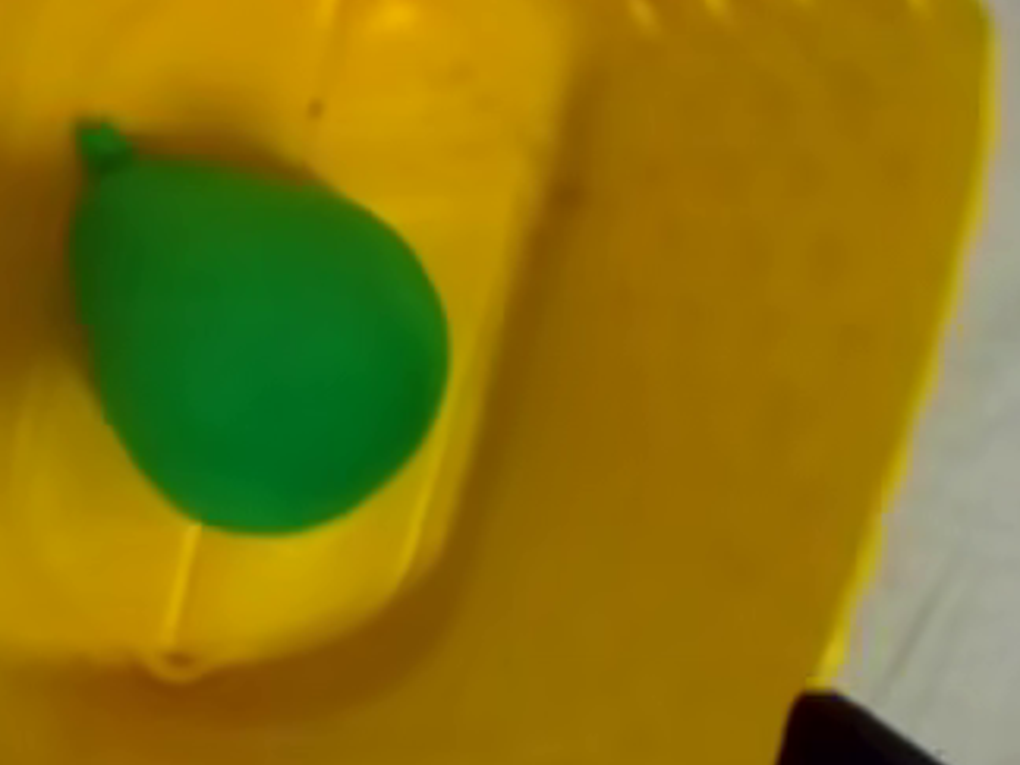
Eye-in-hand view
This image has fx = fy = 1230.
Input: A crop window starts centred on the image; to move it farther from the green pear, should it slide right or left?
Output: right
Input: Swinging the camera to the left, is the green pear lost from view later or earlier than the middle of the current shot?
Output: later
